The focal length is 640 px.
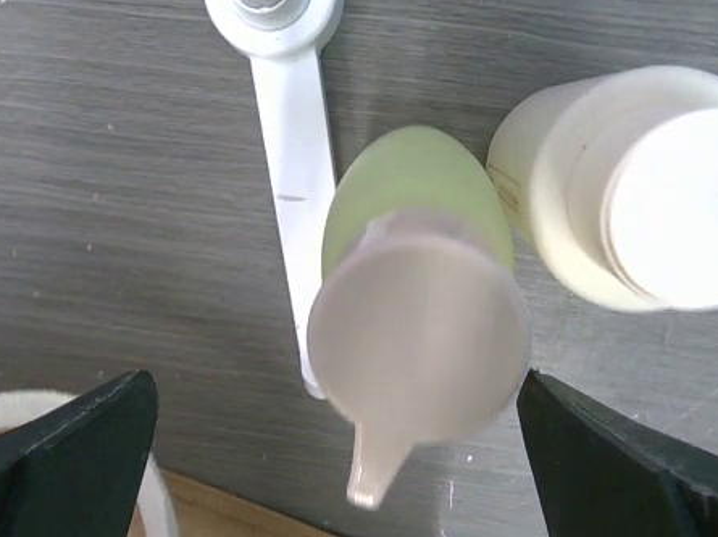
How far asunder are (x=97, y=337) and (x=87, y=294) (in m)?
0.025

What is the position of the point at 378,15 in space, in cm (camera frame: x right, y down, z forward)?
(0.8, -11.2, 28.9)

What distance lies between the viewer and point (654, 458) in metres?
0.092

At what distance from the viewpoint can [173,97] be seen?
30.6 cm

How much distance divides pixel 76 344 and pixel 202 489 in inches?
4.24

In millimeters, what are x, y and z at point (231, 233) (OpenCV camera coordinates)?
(-64, -17, 319)

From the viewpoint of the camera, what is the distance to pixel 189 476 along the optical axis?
35.5cm

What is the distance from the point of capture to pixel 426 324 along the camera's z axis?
13.3 cm

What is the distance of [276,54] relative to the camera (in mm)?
271

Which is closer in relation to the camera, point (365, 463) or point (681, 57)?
point (365, 463)

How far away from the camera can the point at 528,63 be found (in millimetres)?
288

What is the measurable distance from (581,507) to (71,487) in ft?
0.293

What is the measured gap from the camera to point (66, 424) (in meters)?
0.107

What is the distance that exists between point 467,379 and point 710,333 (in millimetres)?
229

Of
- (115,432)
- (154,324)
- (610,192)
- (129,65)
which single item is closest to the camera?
(115,432)

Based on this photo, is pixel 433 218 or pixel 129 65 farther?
pixel 129 65

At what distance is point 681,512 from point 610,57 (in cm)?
25.0

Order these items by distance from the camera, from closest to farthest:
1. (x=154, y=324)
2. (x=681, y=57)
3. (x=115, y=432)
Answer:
(x=115, y=432) → (x=681, y=57) → (x=154, y=324)

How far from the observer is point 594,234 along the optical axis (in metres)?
0.155

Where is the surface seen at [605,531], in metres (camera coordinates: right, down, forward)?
(0.040, 0.043, 0.100)

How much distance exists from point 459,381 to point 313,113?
17.9 cm

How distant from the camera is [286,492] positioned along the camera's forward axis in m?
0.352

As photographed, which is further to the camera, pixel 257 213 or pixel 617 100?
pixel 257 213
